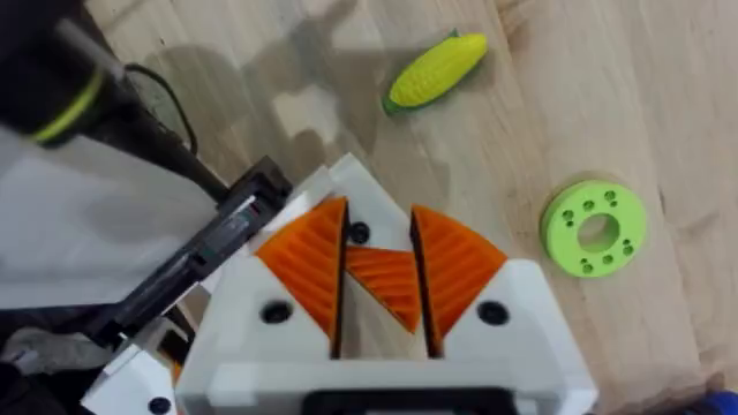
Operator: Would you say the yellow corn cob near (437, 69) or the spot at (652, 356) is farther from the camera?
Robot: The spot at (652, 356) lies farther out.
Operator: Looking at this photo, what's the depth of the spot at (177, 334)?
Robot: 22.1 centimetres, roughly.
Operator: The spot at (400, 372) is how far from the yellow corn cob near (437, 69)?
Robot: approx 26.1 centimetres
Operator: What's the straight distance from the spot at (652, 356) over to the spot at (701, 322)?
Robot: ~5.9 centimetres
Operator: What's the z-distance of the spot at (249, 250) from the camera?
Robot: It's about 17.9 centimetres away.
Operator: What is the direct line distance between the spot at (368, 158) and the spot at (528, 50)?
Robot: About 15.7 centimetres.
